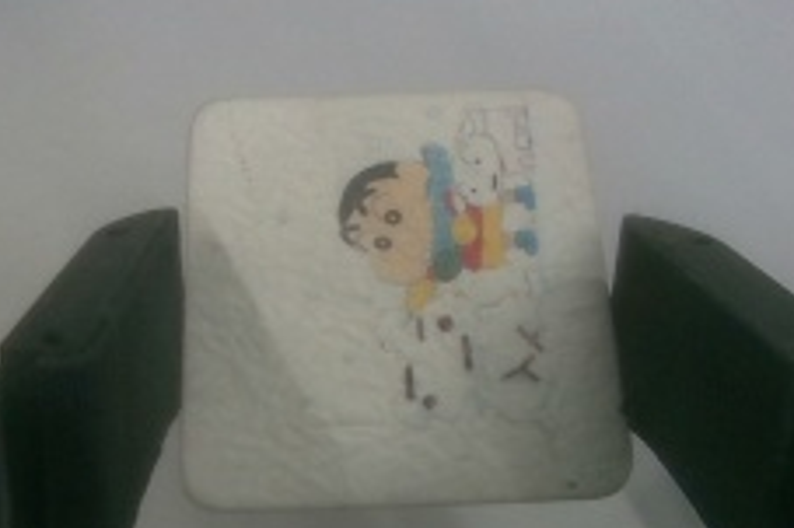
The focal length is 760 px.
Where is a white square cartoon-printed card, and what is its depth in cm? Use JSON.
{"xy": [393, 302], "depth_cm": 9.0}
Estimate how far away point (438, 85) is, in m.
0.206
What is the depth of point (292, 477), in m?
0.085
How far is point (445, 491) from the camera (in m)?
0.085
